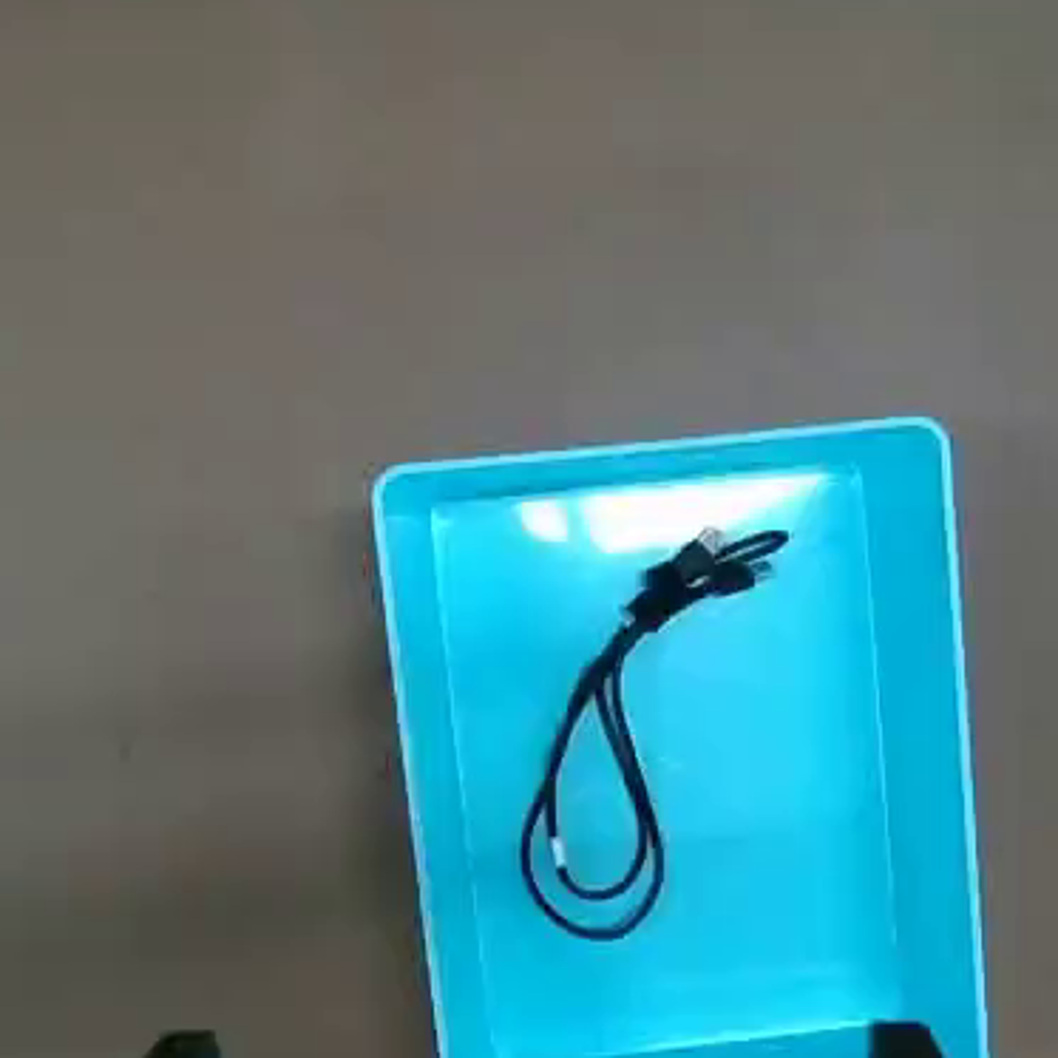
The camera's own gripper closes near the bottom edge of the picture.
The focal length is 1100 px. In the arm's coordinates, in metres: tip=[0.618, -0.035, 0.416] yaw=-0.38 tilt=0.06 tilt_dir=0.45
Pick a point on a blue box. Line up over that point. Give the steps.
Blue box: at (798, 707)
Spot straight below the gripper: (573, 696)
Gap right in the image: about 0.116 m
Gap up in the image: about -0.007 m
Image right, in the arm's axes = (cos(yaw), sin(yaw)) = (cos(-0.38), sin(-0.38)) = (0.929, -0.371)
Image up, in the arm's axes = (-sin(yaw), cos(yaw)) = (0.371, 0.929)
Move = gap right * image right + gap up * image up = 0.116 * (0.929, -0.371) + (-0.007) * (0.371, 0.929) = (0.105, -0.050) m
Target = tip + move = (0.618, -0.035) + (0.105, -0.050) = (0.723, -0.085) m
Length of the move = sqrt(0.105^2 + (-0.050)^2) = 0.116 m
Lined up already (within 0.02 m)? 0.116 >= 0.02, so no
